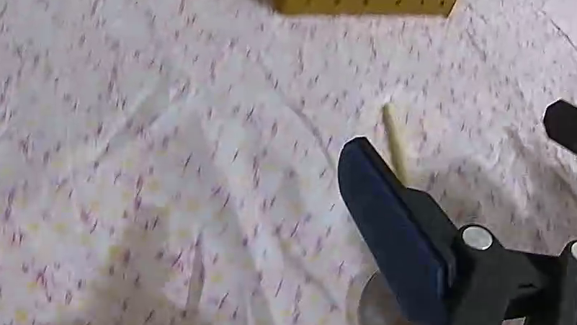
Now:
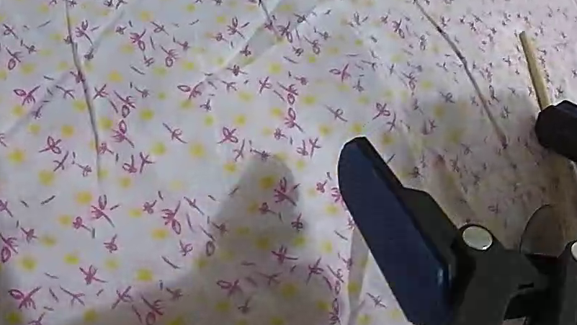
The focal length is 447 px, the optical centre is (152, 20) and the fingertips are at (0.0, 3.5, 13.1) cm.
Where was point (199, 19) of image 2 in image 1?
[71, 126]
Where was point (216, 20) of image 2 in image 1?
[85, 125]
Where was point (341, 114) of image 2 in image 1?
[179, 198]
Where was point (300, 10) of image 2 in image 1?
[155, 111]
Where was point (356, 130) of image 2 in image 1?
[193, 208]
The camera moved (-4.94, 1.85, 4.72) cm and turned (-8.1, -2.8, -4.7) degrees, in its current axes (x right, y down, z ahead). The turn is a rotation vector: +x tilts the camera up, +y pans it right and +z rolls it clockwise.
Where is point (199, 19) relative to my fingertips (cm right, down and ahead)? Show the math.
Same point in image 1: (71, 126)
Lens distortion: small
Corrected for the turn = (71, 126) rotated by (8.1, 2.8, 4.7) degrees = (89, 55)
Parallax in x = 89 - 199 = -110 px
Pixels from centre = 89 - 152 = -63 px
Depth = (focal length * move right - pixels from centre * move ahead) / parallax = (447 * (-4.94) - (-63) * 4.72) / (-110) = (-2208.18 - (-297.36)) / (-110) = -1910.82 / (-110) = 17.4 cm
Right of the camera = (x - centre x) * depth / focal length = (199 - 152) * 17.4 / 447 = 1.8 cm
Down from the camera = (y - centre y) * depth / focal length = (19 - 20) * 17.4 / 447 = 0.0 cm
Offset = (right, down, depth) - fingertips = (1.8, 0.0, 17.4) - (0.0, 3.5, 13.1) = (1.8, -3.5, 4.3) cm
If I closed now, would that point be between the fingertips? no
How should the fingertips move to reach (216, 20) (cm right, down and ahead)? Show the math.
Same point in image 1: (85, 125)
Lens distortion: small
Corrected for the turn = (85, 125) rotated by (8.1, 2.8, 4.7) degrees = (103, 55)
Parallax in x = 103 - 216 = -113 px
Pixels from centre = 103 - 152 = -49 px
Depth = (focal length * move right - pixels from centre * move ahead) / parallax = (447 * (-4.94) - (-49) * 4.72) / (-113) = (-2208.18 - (-231.28)) / (-113) = -1976.9 / (-113) = 17.5 cm
Right of the camera = (x - centre x) * depth / focal length = (216 - 152) * 17.5 / 447 = 2.5 cm
Down from the camera = (y - centre y) * depth / focal length = (20 - 20) * 17.5 / 447 = 0.0 cm
Offset = (right, down, depth) - fingertips = (2.5, 0.0, 17.5) - (0.0, 3.5, 13.1) = (2.5, -3.5, 4.4) cm
If I closed now, would that point be between the fingertips? no
